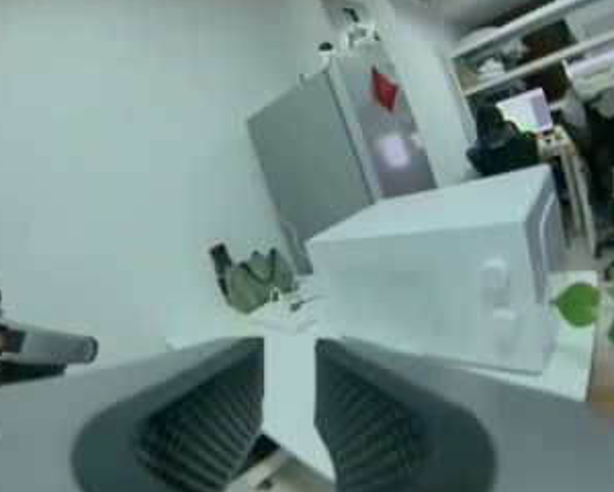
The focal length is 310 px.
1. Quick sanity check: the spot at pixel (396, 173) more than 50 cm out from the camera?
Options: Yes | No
Yes
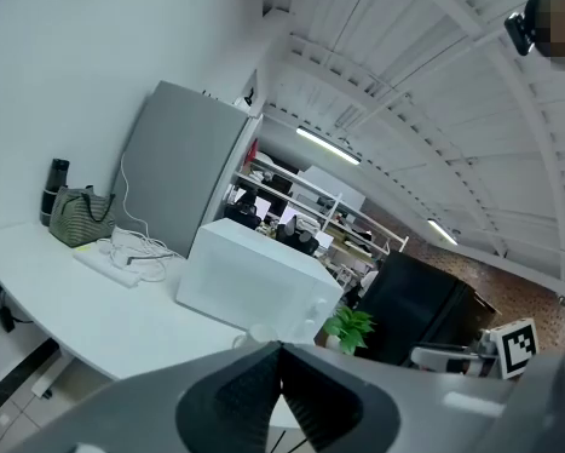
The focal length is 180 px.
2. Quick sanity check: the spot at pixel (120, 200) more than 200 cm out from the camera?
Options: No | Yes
No
